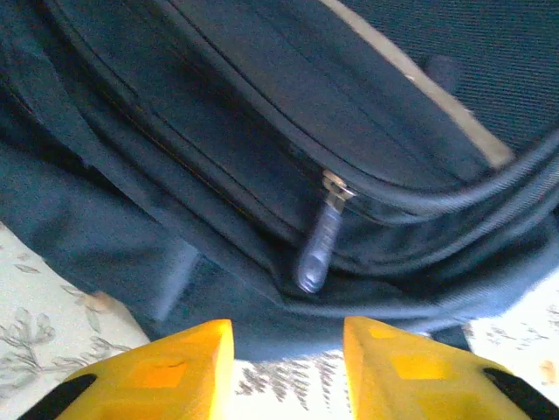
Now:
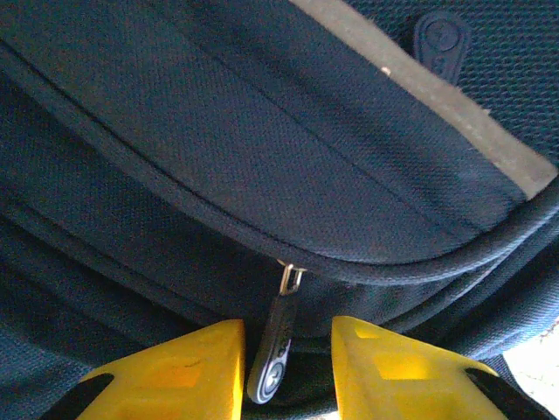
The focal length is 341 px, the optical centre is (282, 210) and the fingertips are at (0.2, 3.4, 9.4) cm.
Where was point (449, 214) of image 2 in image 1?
[440, 167]
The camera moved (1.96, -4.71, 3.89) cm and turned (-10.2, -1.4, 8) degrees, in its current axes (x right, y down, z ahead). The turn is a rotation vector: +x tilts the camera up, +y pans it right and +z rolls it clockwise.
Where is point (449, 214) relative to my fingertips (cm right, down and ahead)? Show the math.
Same point in image 1: (440, 167)
Lens distortion: small
With the camera's turn undone = (440, 167) rotated by (10.2, 1.4, -8) degrees = (445, 79)
Shift in y = 79 − 214 = -135 px
Pixels from centre = 79 − 210 = -131 px
Depth = (focal length × move down − pixels from centre × move ahead) ÷ shift = (341 × (-4.71) − (-131) × 3.89) ÷ (-135) = (-1606.11 − (-509.59)) ÷ (-135) = -1096.52 ÷ (-135) = 8.1 cm
Right of the camera = (x − centre x) × depth ÷ focal length = (449 − 282) × 8.1 ÷ 341 = 4.0 cm
Down from the camera = (y − centre y) × depth ÷ focal length = (214 − 210) × 8.1 ÷ 341 = 0.1 cm
From the fingertips = (right, down, depth) − fingertips = (4.0, 0.1, 8.1) − (0.2, 3.4, 9.4) = (3.8, -3.3, -1.3) cm
Between the fingers? no
